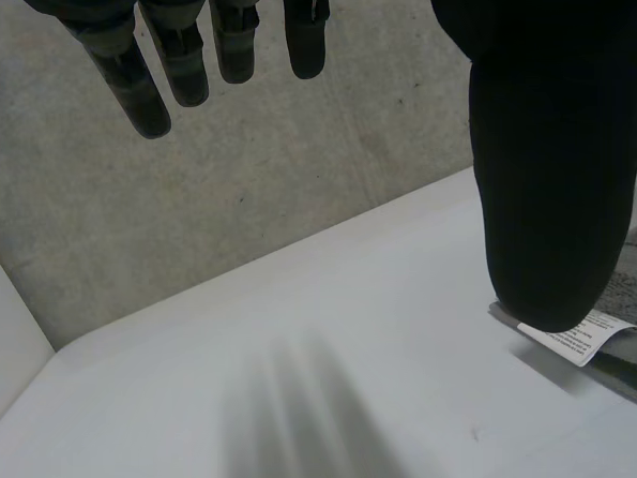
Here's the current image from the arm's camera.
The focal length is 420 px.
The spot at pixel [240, 260] is at a depth of 69 centimeters.
Given the spot at pixel [279, 304] and the spot at pixel [270, 178], the farther one from the lens is the spot at pixel [270, 178].
Taking depth into account, the spot at pixel [240, 260] and the spot at pixel [289, 147] are 20 centimeters apart.
Taking depth into account, the spot at pixel [270, 178] and the spot at pixel [137, 460] are 46 centimeters apart.
The front-to-back separation from the spot at pixel [91, 353] back to the spot at pixel [289, 147] is 11 centimeters.
